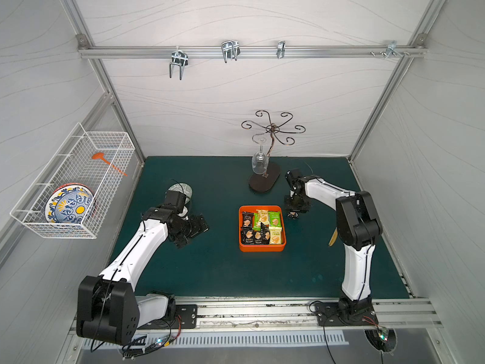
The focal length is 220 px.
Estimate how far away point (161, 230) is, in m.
0.554
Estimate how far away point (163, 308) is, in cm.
62.5
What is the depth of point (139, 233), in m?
0.529
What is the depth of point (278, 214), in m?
0.975
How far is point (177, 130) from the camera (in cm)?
112.5
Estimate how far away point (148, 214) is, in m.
0.587
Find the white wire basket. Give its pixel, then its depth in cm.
(83, 180), 73.4 cm
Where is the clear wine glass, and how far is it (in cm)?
(259, 162), 94.7 cm
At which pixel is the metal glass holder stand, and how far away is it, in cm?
(274, 170), 111.2 cm
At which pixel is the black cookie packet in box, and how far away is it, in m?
(247, 235), 0.907 m
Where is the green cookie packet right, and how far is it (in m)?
(274, 217), 0.967 m
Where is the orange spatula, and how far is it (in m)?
(99, 156), 0.792 m
